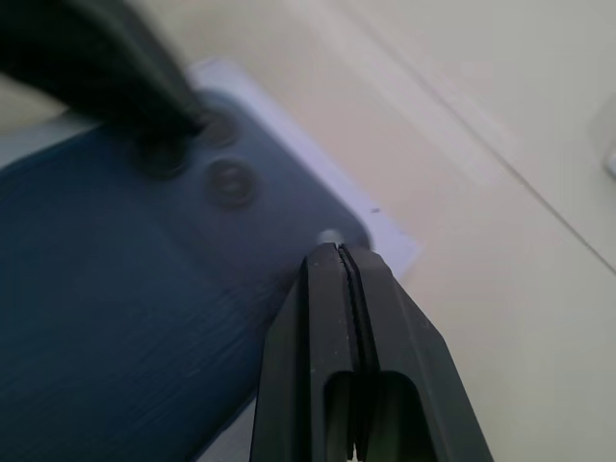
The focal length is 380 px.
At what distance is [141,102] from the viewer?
3.62 inches

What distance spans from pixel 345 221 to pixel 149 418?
0.235 feet

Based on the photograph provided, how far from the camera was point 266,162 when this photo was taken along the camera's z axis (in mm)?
112

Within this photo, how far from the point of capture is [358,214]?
0.121 metres

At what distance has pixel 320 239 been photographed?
10.9 cm

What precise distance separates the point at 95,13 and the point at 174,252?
5.3cm

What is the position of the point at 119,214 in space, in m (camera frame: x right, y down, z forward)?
(-0.044, -0.004, 0.090)

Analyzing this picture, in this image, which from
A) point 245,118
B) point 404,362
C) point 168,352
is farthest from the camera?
point 245,118

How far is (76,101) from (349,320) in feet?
0.271

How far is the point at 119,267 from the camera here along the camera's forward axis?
86 mm

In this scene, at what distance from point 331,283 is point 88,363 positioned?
0.052 meters

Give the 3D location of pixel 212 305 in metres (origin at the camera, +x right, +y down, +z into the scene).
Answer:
(-0.021, 0.018, 0.089)

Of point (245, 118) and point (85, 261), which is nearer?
point (85, 261)

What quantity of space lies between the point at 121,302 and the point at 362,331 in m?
0.053

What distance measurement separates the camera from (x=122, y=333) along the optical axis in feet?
0.262

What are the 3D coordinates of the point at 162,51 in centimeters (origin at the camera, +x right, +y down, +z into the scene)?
(-3.4, -4.3, 9.0)

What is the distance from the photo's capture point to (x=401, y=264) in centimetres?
13.0

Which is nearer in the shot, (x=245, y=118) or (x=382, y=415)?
(x=382, y=415)

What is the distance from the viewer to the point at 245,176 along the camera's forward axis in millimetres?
108

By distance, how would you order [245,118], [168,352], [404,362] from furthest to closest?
1. [245,118]
2. [168,352]
3. [404,362]

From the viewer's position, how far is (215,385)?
0.268 feet

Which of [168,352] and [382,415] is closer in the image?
[382,415]

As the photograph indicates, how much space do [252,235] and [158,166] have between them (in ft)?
0.099
